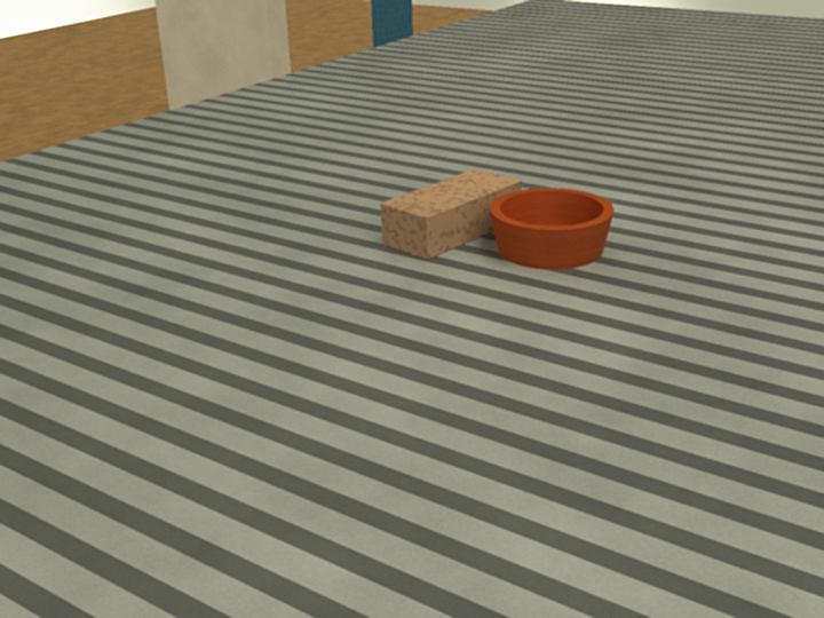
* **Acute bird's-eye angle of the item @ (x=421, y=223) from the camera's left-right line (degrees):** 46
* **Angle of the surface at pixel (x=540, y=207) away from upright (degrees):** 11
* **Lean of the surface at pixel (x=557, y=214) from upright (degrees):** 11
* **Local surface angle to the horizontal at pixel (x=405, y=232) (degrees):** 90
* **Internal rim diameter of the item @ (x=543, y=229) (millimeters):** 44
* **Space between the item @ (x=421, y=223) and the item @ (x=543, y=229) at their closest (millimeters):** 5
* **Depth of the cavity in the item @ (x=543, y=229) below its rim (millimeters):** 14
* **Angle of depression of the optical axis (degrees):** 26
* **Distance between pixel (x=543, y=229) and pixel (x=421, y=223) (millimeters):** 52
